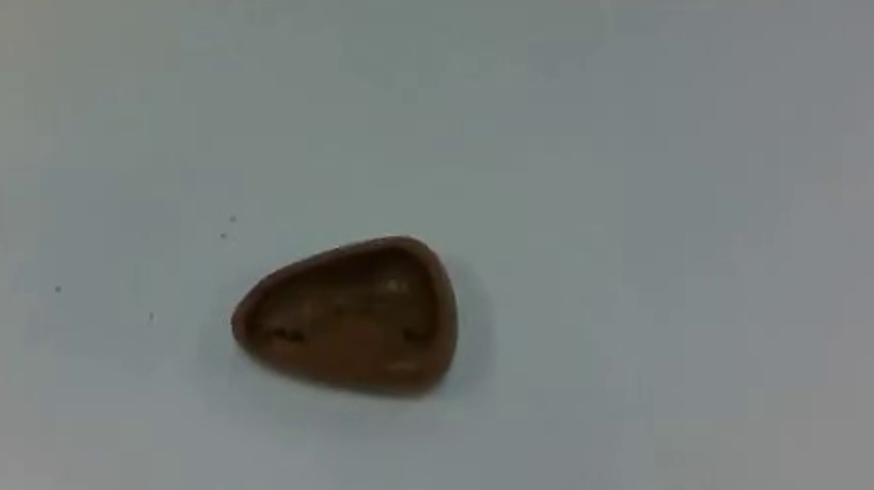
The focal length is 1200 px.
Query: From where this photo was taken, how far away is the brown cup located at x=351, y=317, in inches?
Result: It's 20.2 inches away.
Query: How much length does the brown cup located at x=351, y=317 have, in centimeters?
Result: I'd put the brown cup located at x=351, y=317 at 9.4 centimeters.
